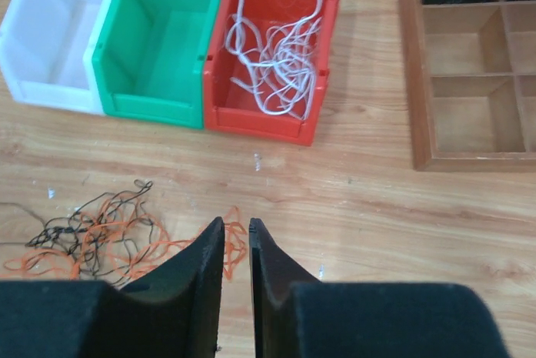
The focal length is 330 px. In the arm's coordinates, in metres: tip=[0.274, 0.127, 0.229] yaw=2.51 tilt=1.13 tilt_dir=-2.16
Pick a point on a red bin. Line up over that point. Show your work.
Red bin: pixel (233, 113)
Where the gripper would land: (267, 253)
Gap right in the image ≈ -0.031 m
Gap up in the image ≈ 0.142 m
Image right, in the arm's axes = (cos(yaw), sin(yaw)) = (cos(2.51), sin(2.51)) = (-0.807, 0.590)
Image up, in the arm's axes = (-sin(yaw), cos(yaw)) = (-0.590, -0.807)
Move = gap right * image right + gap up * image up = -0.031 * (-0.807, 0.590) + 0.142 * (-0.590, -0.807) = (-0.059, -0.133) m
New position = tip + move = (0.274, 0.127) + (-0.059, -0.133) = (0.215, -0.006) m
Length of the move = sqrt((-0.059)^2 + (-0.133)^2) = 0.145 m
Lined up to begin with (within 0.02 m)? 0.145 >= 0.02, so no
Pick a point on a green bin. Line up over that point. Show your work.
Green bin: pixel (149, 57)
Where the gripper would land: (267, 253)
Gap right in the image ≈ -0.148 m
Gap up in the image ≈ 0.248 m
Image right, in the arm's axes = (cos(yaw), sin(yaw)) = (cos(2.51), sin(2.51)) = (-0.807, 0.590)
Image up, in the arm's axes = (-sin(yaw), cos(yaw)) = (-0.590, -0.807)
Move = gap right * image right + gap up * image up = -0.148 * (-0.807, 0.590) + 0.248 * (-0.590, -0.807) = (-0.027, -0.287) m
New position = tip + move = (0.274, 0.127) + (-0.027, -0.287) = (0.247, -0.160) m
Length of the move = sqrt((-0.027)^2 + (-0.287)^2) = 0.288 m
Lined up to begin with (within 0.02 m)? 0.288 >= 0.02, so no
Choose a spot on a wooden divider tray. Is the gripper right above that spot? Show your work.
Wooden divider tray: pixel (493, 50)
Where the gripper would land: (267, 253)
Gap right in the image ≈ 0.255 m
Gap up in the image ≈ 0.217 m
Image right, in the arm's axes = (cos(yaw), sin(yaw)) = (cos(2.51), sin(2.51)) = (-0.807, 0.590)
Image up, in the arm's axes = (-sin(yaw), cos(yaw)) = (-0.590, -0.807)
Move = gap right * image right + gap up * image up = 0.255 * (-0.807, 0.590) + 0.217 * (-0.590, -0.807) = (-0.334, -0.025) m
New position = tip + move = (0.274, 0.127) + (-0.334, -0.025) = (-0.060, 0.102) m
Length of the move = sqrt((-0.334)^2 + (-0.025)^2) = 0.335 m
Lined up (within 0.02 m)? 0.335 >= 0.02, so no
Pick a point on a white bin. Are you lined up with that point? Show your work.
White bin: pixel (49, 30)
Where the gripper would land: (267, 253)
Gap right in the image ≈ -0.272 m
Gap up in the image ≈ 0.279 m
Image right, in the arm's axes = (cos(yaw), sin(yaw)) = (cos(2.51), sin(2.51)) = (-0.807, 0.590)
Image up, in the arm's axes = (-sin(yaw), cos(yaw)) = (-0.590, -0.807)
Move = gap right * image right + gap up * image up = -0.272 * (-0.807, 0.590) + 0.279 * (-0.590, -0.807) = (0.055, -0.386) m
New position = tip + move = (0.274, 0.127) + (0.055, -0.386) = (0.329, -0.259) m
Length of the move = sqrt(0.055^2 + (-0.386)^2) = 0.390 m
Lined up (within 0.02 m)? 0.390 >= 0.02, so no
